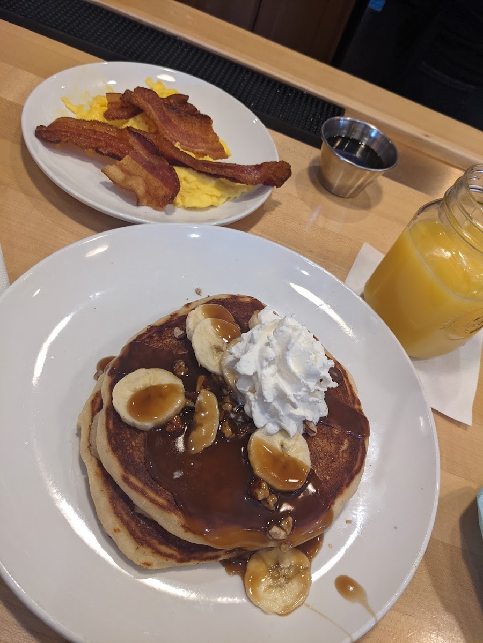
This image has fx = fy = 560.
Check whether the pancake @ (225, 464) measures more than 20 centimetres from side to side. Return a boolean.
false
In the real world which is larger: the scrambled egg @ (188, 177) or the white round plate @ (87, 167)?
white round plate
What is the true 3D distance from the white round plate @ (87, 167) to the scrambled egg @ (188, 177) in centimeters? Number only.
8.4
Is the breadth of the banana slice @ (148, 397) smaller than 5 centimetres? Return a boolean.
true
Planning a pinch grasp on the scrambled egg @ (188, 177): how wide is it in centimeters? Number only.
9.7
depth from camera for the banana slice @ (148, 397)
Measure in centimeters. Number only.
33.5
